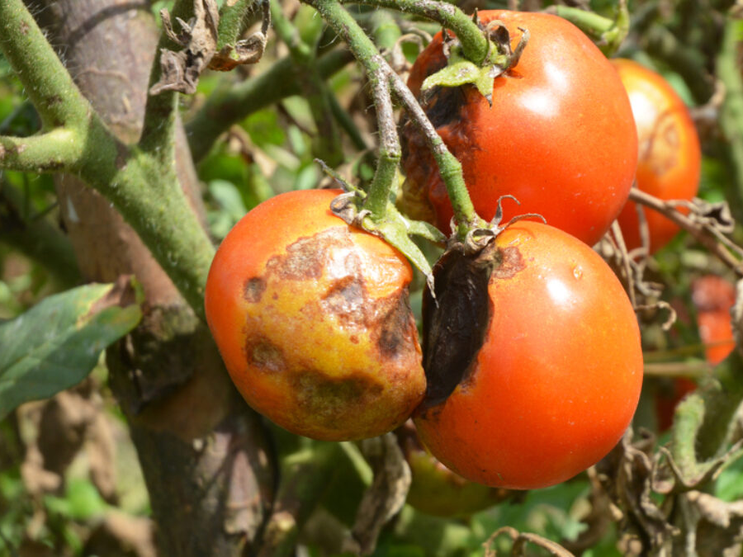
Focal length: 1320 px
**Question:** The diseased tomato at 527,360 less wide than 3 cm?
1. Yes 2. No
**Answer:** 2

**Question:** What is the depth value of the diseased tomato at 527,360?
1. 20.7 cm 2. 32.5 cm
**Answer:** 2

